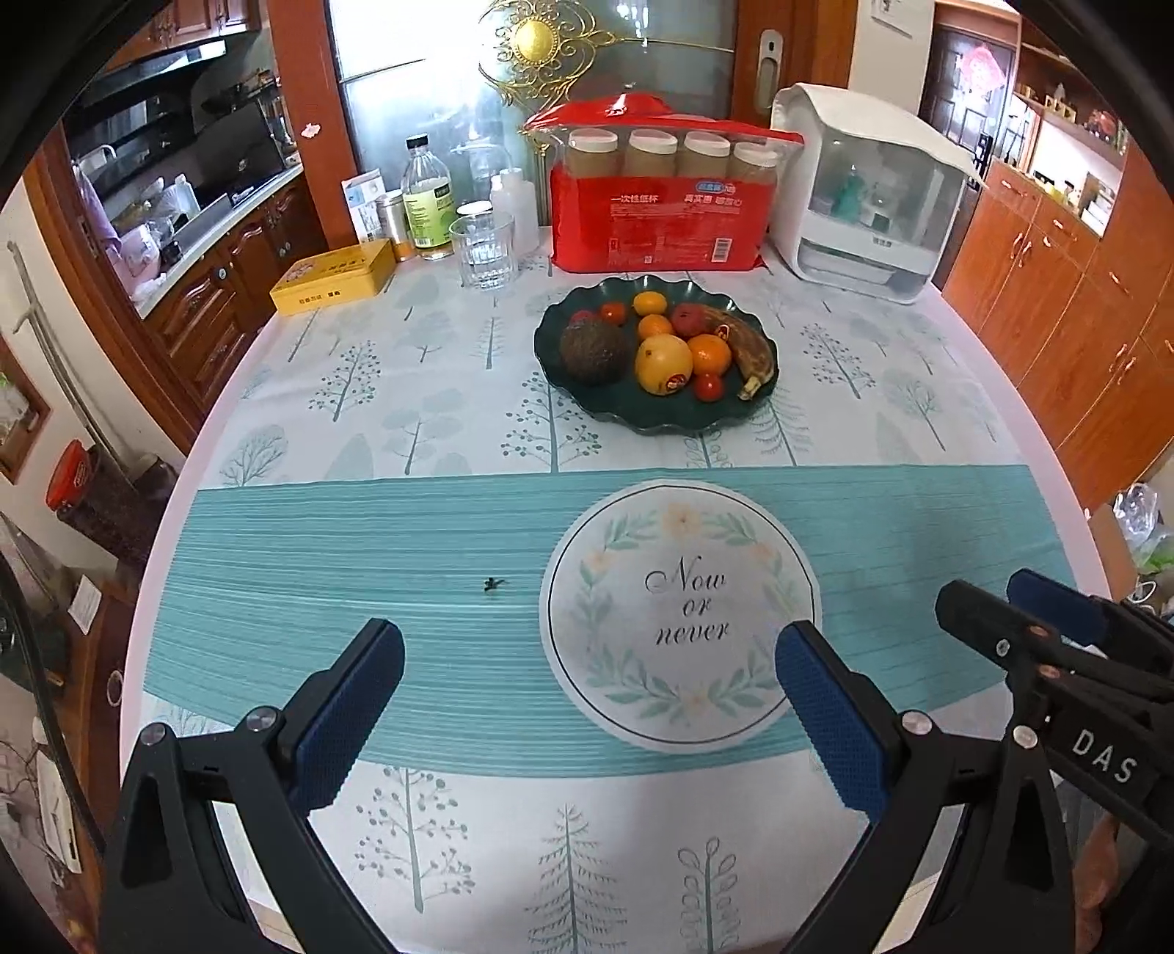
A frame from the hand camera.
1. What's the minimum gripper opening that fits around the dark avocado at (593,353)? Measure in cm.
6.7 cm.
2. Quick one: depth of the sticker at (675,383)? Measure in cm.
38.0 cm.
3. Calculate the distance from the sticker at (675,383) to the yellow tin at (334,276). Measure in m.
0.487 m.
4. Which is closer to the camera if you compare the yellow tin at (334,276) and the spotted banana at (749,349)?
The spotted banana.
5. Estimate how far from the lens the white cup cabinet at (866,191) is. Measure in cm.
41.7 cm.
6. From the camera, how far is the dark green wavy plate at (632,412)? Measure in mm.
389 mm.
